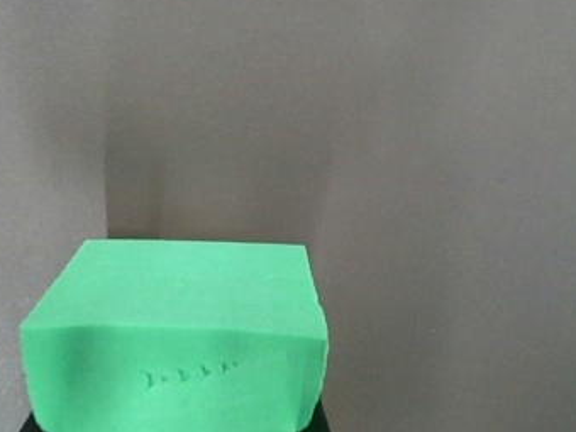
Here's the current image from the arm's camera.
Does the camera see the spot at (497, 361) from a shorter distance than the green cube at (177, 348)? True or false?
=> False
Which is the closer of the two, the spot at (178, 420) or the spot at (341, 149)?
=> The spot at (178, 420)
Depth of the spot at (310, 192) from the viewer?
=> 21.5cm
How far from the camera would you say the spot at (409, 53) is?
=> 20.8cm
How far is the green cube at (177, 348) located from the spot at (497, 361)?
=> 16.2cm
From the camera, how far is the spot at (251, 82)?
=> 19.9cm
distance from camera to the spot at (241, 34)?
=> 19.4cm
